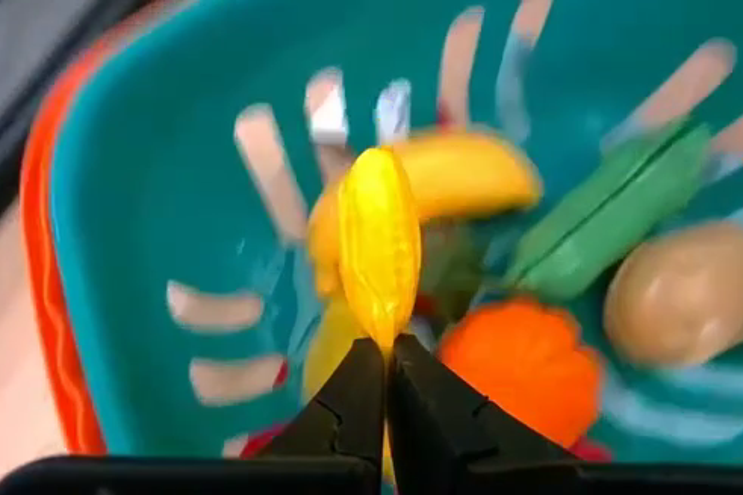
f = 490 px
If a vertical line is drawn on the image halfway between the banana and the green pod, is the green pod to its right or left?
Right
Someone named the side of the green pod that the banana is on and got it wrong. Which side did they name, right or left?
Right
